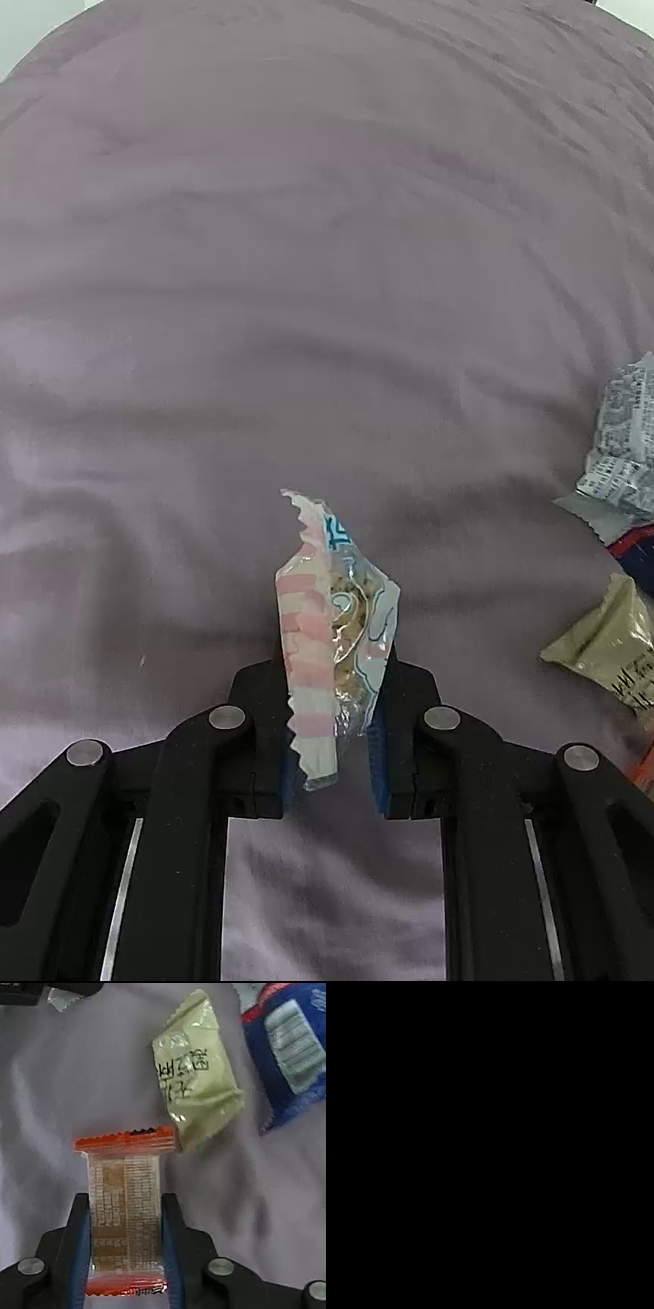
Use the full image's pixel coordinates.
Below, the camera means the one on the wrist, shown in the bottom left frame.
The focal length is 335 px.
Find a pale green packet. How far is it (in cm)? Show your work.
Location: (197, 1073)
Opposite edges: (159, 1082), (228, 1059)
Apparent span = sqrt((228 - 159)**2 + (1082 - 1059)**2) = 73 px
Actual span ~ 2.6 cm
Distance from the camera = focal length * actual span / apparent span = 335 * 2.6 / 73 = 11.9 cm
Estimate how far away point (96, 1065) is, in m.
0.146
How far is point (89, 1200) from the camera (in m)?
0.107
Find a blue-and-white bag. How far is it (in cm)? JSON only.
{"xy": [319, 1035], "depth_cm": 9.7}
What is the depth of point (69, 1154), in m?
0.139
